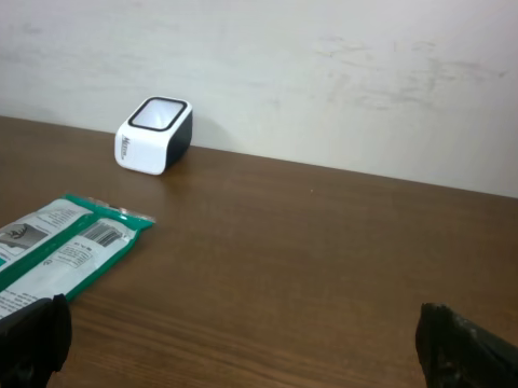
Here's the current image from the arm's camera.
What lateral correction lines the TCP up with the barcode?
I'd say 14.3 centimetres to the left.
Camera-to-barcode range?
Depth: 37.4 centimetres.
